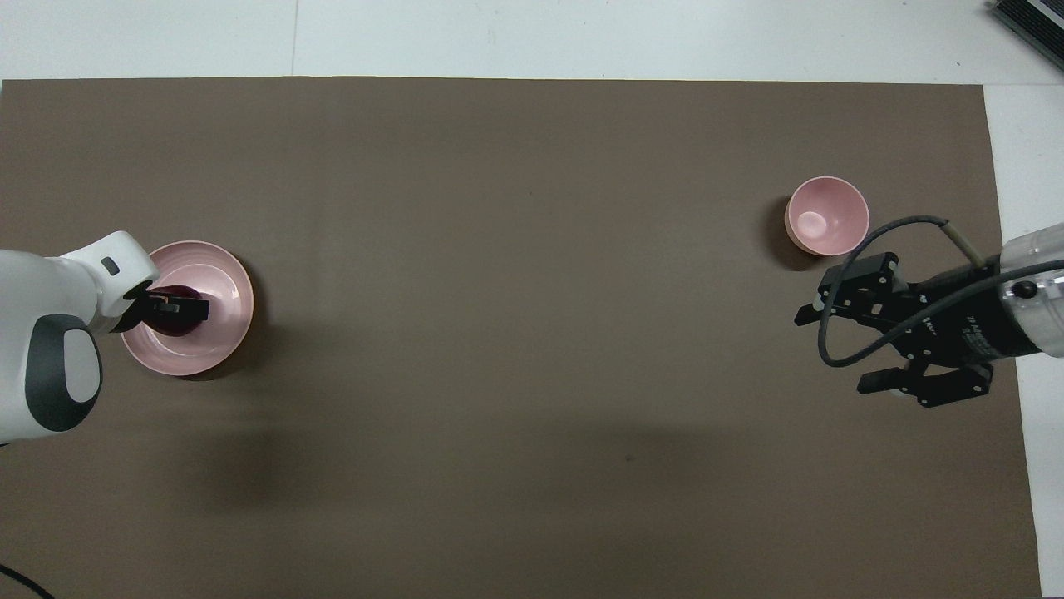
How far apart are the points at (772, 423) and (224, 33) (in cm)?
107.7
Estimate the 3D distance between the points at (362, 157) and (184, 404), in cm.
45.9
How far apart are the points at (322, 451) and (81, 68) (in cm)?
74.6
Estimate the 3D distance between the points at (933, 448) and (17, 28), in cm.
160.6
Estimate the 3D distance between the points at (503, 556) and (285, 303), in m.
0.498
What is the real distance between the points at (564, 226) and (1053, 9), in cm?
84.4
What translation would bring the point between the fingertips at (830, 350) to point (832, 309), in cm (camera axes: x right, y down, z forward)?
-2.4, -4.1, -5.1
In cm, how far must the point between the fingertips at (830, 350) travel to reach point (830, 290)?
9.1
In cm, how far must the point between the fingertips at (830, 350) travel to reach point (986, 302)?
16.1
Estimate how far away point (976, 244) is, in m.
0.896
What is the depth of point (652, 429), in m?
0.858
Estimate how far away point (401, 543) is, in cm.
82.5
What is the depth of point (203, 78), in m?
0.927
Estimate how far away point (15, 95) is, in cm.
92.9
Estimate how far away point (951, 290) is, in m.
0.421
